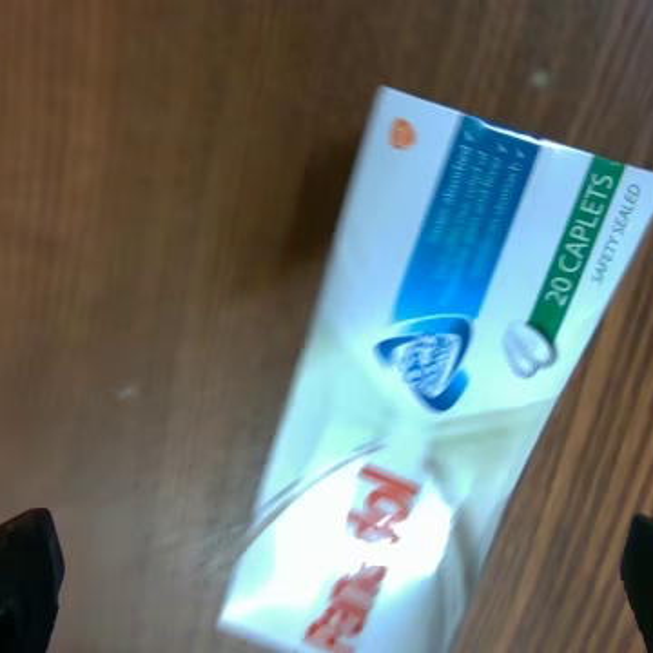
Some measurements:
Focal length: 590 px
find the forward offset of the white Panadol box at pixel (494, 224) from the fingertips along the gripper's pointing direction
Measure in centimetres.
3
In its own camera frame, must the tool tip rise or drop to point straight at the white Panadol box at pixel (494, 224)?
up
Would a move to the left bring the gripper in line with the white Panadol box at pixel (494, 224)? Yes or no?
No
